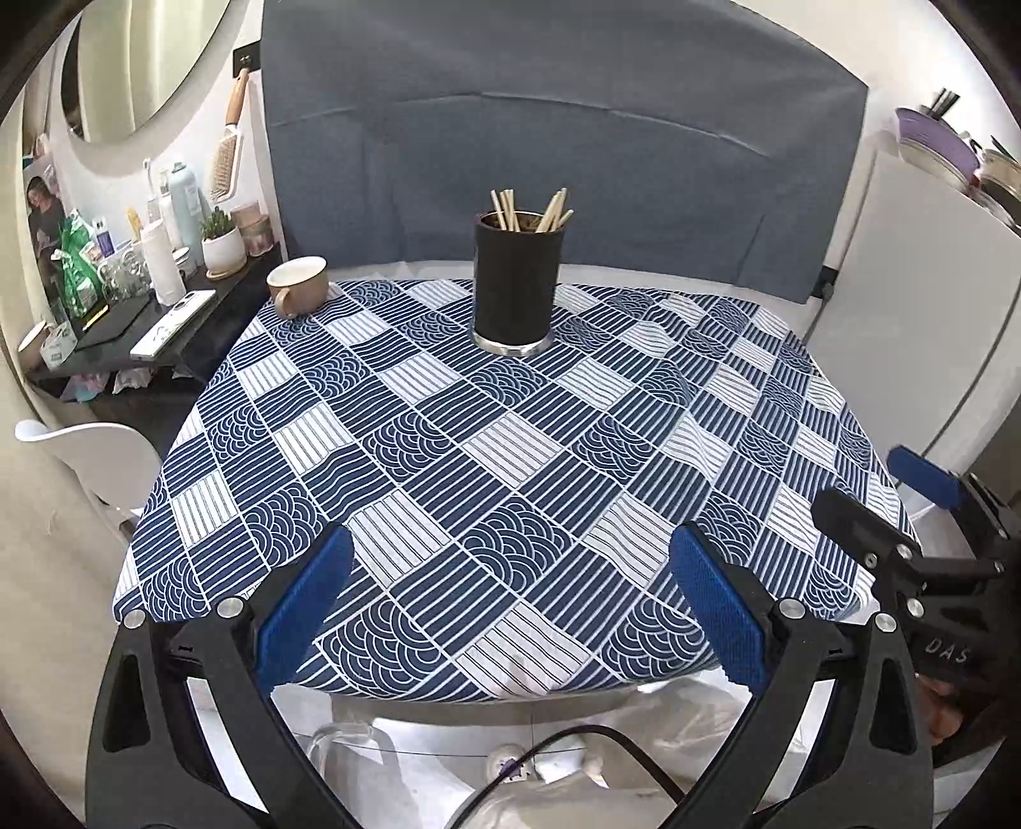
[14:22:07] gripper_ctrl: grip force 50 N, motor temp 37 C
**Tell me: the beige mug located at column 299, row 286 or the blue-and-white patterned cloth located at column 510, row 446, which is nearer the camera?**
The blue-and-white patterned cloth.

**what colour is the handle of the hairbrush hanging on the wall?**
orangey brown

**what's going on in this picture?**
a gripper with blue pads is facing a cloth-covered table that has a mug and a holder full of sticks on it, with a cluttered shelf off to the left.

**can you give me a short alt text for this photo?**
wide-angle view of a gripper reaching toward a table with a patterned cloth in a small room.

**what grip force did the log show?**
the log showed a grip force of 50 N.

